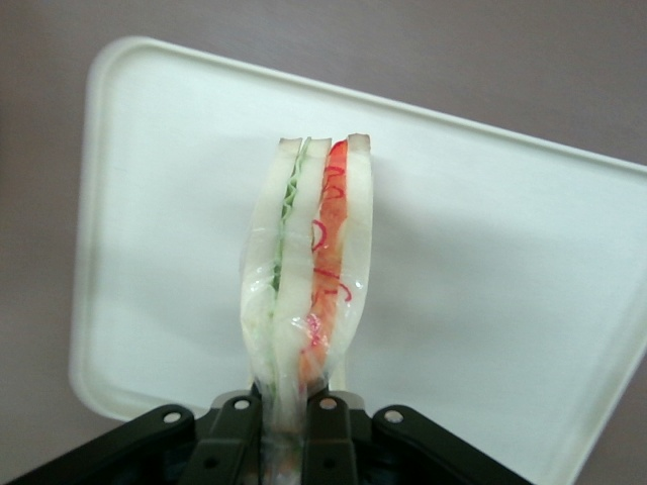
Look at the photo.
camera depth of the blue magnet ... no blue magnet visible
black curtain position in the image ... no black curtain in this image
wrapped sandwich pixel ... (x=309, y=274)
